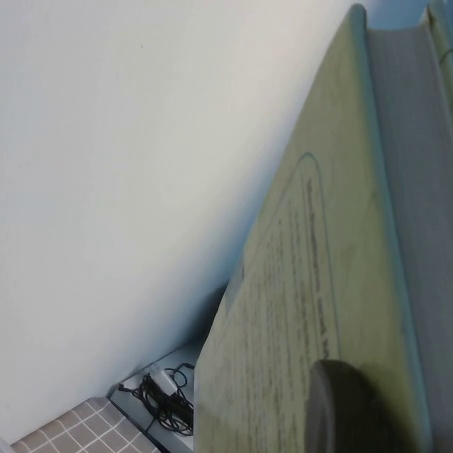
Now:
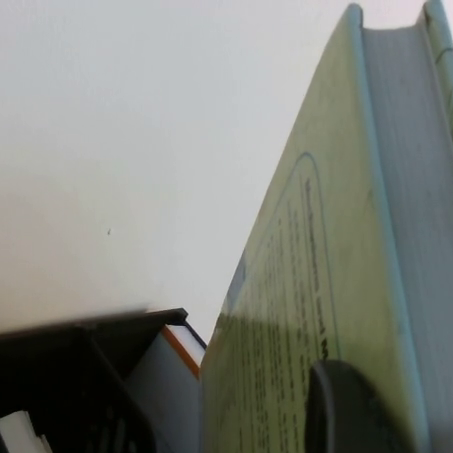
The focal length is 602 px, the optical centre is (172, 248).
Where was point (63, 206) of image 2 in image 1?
out of view
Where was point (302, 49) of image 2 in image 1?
[22, 171]
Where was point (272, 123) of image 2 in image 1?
[5, 220]
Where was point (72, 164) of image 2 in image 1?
out of view
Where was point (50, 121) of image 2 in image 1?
out of view
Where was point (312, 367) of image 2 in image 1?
on the gripper
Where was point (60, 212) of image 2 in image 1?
out of view
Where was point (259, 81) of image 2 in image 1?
out of view
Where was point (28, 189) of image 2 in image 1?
out of view
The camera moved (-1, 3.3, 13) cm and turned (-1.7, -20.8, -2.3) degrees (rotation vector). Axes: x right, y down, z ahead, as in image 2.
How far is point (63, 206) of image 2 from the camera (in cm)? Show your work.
In image 1: out of view, so can't triangulate
Depth by eye ≈ 29.5 cm
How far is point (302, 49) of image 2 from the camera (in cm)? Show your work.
In image 1: (22, 171)
Lens distortion: small
With the camera's turn undone = (22, 171) rotated by (1.7, 20.8, 2.3) degrees = (247, 153)
Shift in y = 153 - 49 = 104 px
Pixels from centre = 153 - 248 = -95 px
Depth = (focal length · move down - pixels from centre · move ahead) / shift = (602 · 3.3 - (-95) · 13) / 104 = (1986.6 - (-1235)) / 104 = 3221.6 / 104 = 31.0 cm
